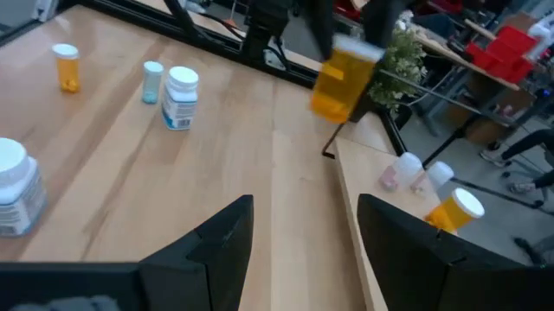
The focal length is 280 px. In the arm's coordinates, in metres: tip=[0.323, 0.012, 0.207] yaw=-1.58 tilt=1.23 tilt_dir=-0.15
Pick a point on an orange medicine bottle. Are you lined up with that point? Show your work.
Orange medicine bottle: at (347, 70)
Spot straight below the gripper: below the picture
Offset right in the picture ~ 0.048 m
Offset up in the picture ~ 0.147 m
Picture right, in the arm's axes = (cos(yaw), sin(yaw)) = (cos(-1.58), sin(-1.58)) = (-0.009, -1.000)
Picture up, in the arm's axes = (-sin(yaw), cos(yaw)) = (1.000, -0.009)
Move = offset right * picture right + offset up * picture up = 0.048 * (-0.009, -1.000) + 0.147 * (1.000, -0.009) = (0.147, -0.049) m
Target = tip + move = (0.323, 0.012) + (0.147, -0.049) = (0.470, -0.037) m
Length of the move = sqrt(0.147**2 + (-0.049)**2) = 0.155 m
Lined up (within 0.02 m)? 0.155 >= 0.02, so no
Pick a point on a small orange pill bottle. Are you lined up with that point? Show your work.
Small orange pill bottle: at (66, 52)
Spot straight below the gripper: below the picture
Offset right in the picture ~ -0.246 m
Offset up in the picture ~ 0.284 m
Picture right, in the arm's axes = (cos(yaw), sin(yaw)) = (cos(-1.58), sin(-1.58)) = (-0.009, -1.000)
Picture up, in the arm's axes = (-sin(yaw), cos(yaw)) = (1.000, -0.009)
Move = offset right * picture right + offset up * picture up = -0.246 * (-0.009, -1.000) + 0.284 * (1.000, -0.009) = (0.286, 0.243) m
Target = tip + move = (0.323, 0.012) + (0.286, 0.243) = (0.609, 0.255) m
Length of the move = sqrt(0.286**2 + 0.243**2) = 0.375 m
Lined up (within 0.02 m)? 0.375 >= 0.02, so no
